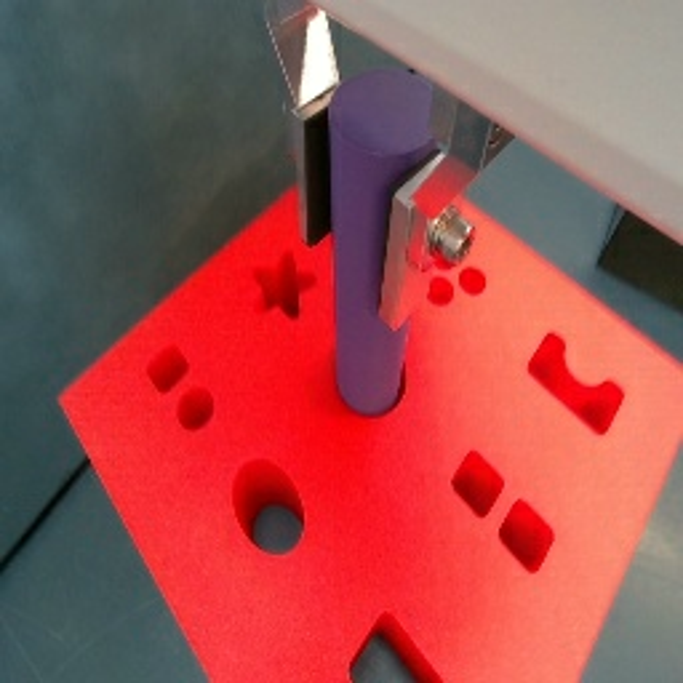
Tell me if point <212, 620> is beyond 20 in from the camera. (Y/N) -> N.
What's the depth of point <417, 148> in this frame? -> Around 4.5 in.
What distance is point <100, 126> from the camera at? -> Around 9.9 in.
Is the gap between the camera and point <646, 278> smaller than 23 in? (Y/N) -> Y.
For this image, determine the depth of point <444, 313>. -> Around 9.0 in.
